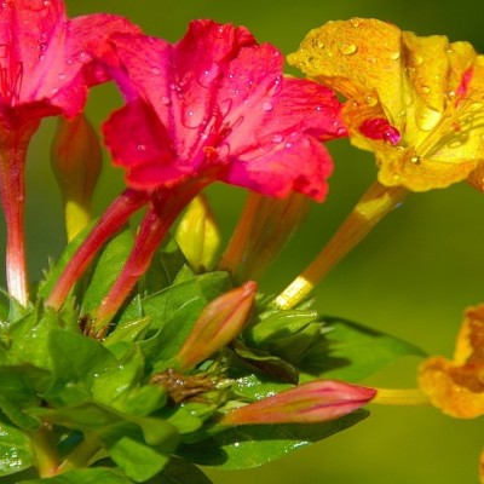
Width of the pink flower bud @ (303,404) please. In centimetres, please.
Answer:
0.4
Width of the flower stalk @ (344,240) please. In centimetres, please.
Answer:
0.3
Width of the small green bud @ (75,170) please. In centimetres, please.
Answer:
0.6
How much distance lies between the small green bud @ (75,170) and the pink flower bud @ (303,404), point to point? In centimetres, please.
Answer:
5.1
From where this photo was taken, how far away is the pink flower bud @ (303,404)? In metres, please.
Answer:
0.207
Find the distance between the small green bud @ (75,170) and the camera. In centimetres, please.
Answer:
23.8
